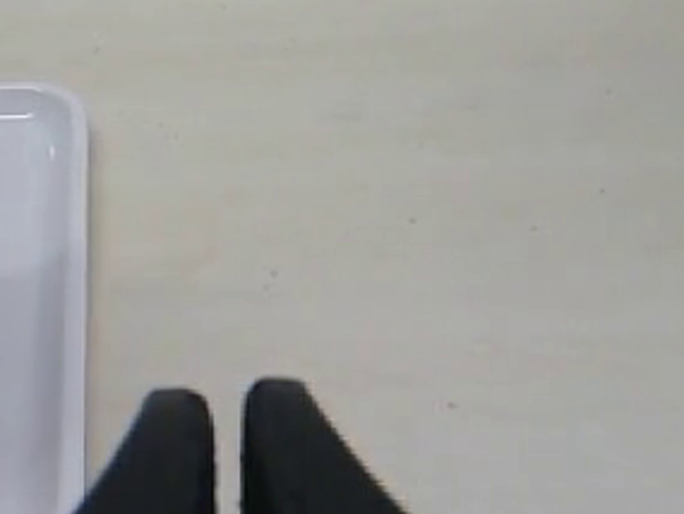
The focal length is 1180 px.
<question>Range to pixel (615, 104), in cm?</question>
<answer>Approximately 53.6 cm</answer>
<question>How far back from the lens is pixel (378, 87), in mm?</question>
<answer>Approximately 536 mm</answer>
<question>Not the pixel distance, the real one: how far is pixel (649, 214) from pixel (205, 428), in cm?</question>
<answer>Approximately 38.9 cm</answer>
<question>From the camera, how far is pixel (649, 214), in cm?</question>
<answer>Approximately 47.3 cm</answer>
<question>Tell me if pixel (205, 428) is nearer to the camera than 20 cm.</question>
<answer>Yes</answer>
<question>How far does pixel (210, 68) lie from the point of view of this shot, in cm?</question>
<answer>Approximately 53.9 cm</answer>
